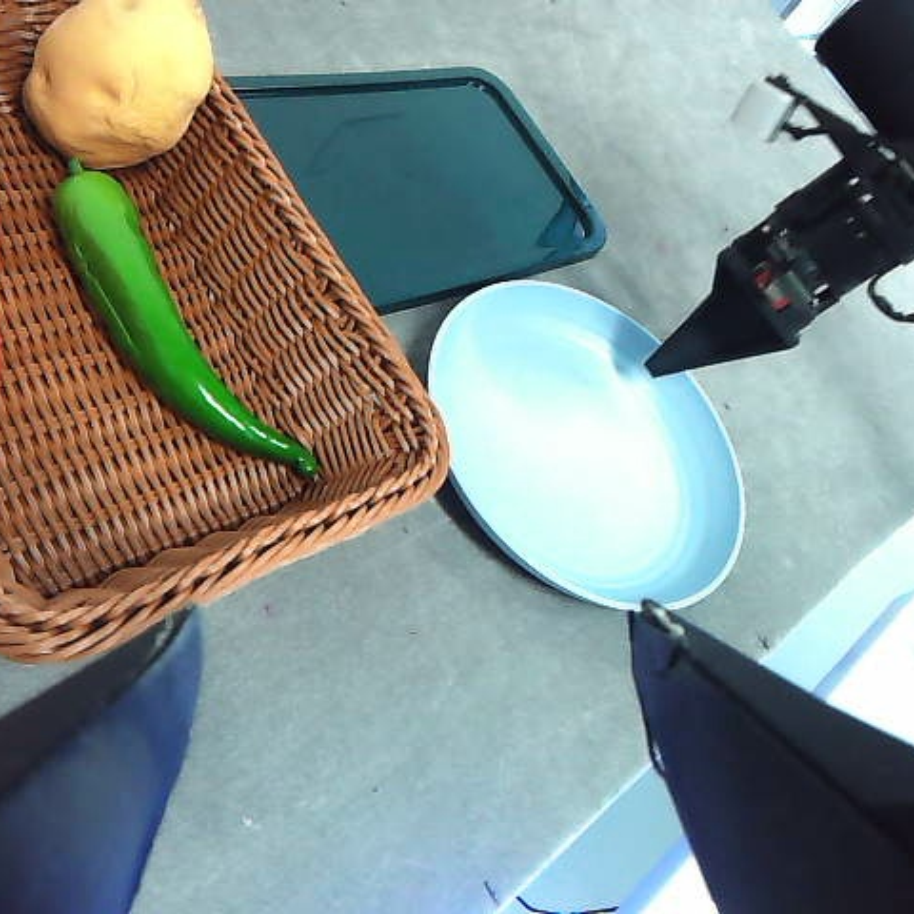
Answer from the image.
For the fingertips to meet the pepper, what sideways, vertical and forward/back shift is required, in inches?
4.3 inches to the left, 0.1 inches up, 9.1 inches forward
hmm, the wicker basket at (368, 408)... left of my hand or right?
left
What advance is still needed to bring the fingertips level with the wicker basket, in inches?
approximately 9.3 inches
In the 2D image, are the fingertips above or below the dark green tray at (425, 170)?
below
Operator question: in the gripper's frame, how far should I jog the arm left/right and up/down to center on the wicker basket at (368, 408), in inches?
0.9 inches to the left, 1.4 inches down
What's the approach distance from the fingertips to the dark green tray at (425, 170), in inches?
approximately 17.5 inches
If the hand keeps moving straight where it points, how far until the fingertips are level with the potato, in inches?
approximately 10.7 inches
